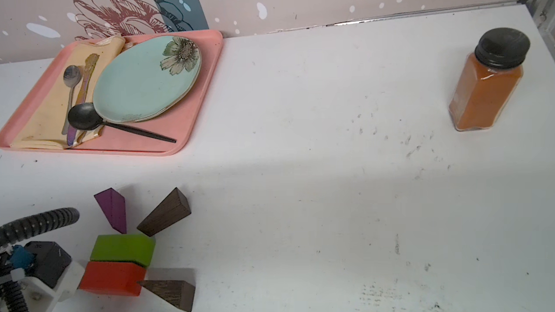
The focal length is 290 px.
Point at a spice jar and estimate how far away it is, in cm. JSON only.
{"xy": [491, 74], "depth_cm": 29.5}
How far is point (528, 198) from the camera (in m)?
0.31
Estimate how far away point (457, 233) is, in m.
0.31
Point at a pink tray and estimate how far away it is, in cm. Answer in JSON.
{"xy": [176, 123], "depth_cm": 46.7}
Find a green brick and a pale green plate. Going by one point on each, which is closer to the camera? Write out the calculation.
Green brick: at (117, 249), depth: about 34.4 cm
Pale green plate: at (149, 77), depth: about 52.7 cm
Depths: 34.4 < 52.7
Closer to the camera: green brick
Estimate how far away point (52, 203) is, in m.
0.44
